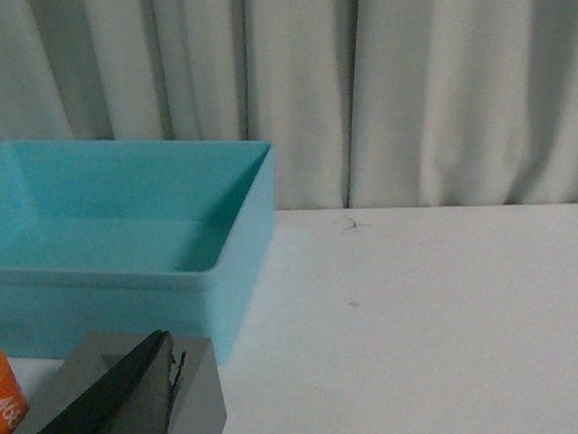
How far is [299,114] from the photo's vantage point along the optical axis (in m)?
0.586

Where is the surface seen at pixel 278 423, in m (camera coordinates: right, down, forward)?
(-0.008, 0.152, 0.397)

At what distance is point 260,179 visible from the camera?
1.712ft

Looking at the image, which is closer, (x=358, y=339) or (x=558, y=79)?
(x=358, y=339)

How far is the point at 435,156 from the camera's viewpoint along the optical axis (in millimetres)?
606

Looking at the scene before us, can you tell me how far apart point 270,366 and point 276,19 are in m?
0.323

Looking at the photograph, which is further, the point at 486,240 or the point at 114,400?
the point at 486,240

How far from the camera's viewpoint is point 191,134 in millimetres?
611

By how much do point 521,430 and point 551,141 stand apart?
339 millimetres

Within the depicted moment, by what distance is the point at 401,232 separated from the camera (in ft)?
1.969

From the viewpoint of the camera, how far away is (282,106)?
0.577m

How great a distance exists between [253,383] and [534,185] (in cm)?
40.6

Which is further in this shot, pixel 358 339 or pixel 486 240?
pixel 486 240

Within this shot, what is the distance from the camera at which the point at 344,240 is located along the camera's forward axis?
59.4 centimetres

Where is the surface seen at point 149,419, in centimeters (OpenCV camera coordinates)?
(-2.3, 3.3, 9.0)

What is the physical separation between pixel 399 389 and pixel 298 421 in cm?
8.2

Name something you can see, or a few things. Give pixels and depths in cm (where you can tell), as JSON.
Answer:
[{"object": "box", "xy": [81, 278]}, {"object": "rectangular-recess cube", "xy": [199, 418], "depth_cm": 34.1}]

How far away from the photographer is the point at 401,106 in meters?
0.562
